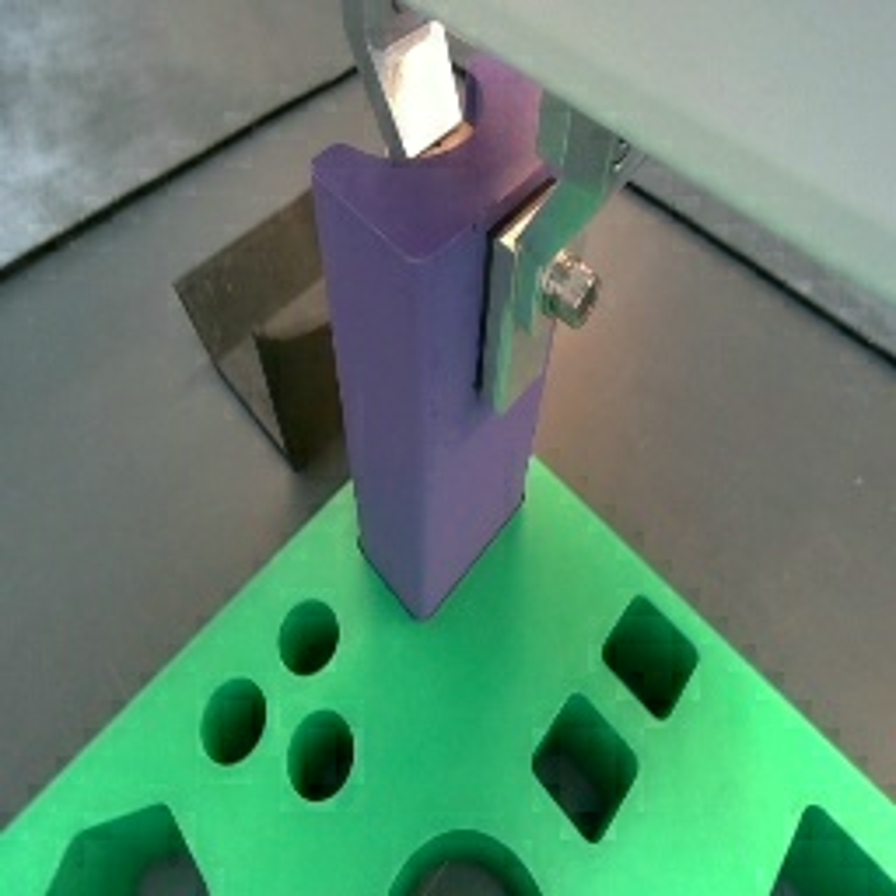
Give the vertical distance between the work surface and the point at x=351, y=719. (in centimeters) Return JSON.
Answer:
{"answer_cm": 4.9}
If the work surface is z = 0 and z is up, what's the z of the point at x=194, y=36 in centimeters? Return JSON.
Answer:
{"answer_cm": 4.7}
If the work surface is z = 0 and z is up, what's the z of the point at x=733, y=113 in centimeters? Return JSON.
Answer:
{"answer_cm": 20.5}
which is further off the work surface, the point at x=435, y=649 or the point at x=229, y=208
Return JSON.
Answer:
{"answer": "point at x=435, y=649"}
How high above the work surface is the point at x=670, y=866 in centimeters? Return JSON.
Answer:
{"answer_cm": 4.9}
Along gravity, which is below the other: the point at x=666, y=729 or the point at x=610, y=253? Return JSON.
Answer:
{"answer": "point at x=610, y=253"}
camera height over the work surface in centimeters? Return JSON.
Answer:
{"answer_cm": 23.6}
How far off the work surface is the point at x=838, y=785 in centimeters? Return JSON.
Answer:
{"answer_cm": 4.9}
